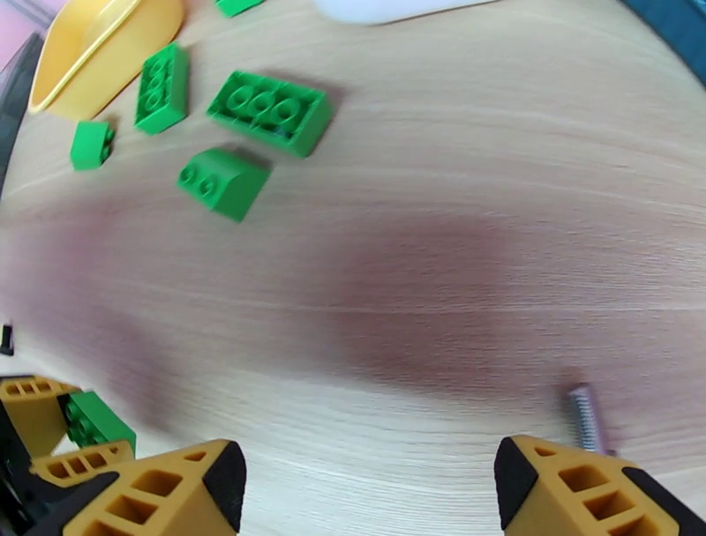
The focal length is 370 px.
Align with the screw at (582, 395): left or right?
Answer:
right
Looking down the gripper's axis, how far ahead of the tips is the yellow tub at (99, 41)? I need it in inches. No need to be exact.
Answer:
approximately 6 in
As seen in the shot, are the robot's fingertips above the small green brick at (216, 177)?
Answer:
no
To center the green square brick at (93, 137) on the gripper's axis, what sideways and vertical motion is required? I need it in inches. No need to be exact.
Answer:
8 in to the left; 3 in up
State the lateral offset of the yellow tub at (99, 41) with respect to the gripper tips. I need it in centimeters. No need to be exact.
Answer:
19 cm to the left
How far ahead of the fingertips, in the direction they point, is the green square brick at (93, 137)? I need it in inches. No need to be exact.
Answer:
approximately 7 in
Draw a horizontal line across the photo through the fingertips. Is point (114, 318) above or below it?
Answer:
above
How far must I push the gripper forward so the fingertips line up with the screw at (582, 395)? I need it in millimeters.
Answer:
approximately 38 mm
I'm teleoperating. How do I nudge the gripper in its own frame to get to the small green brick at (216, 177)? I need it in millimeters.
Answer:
72 mm to the left; 53 mm up; 108 mm forward
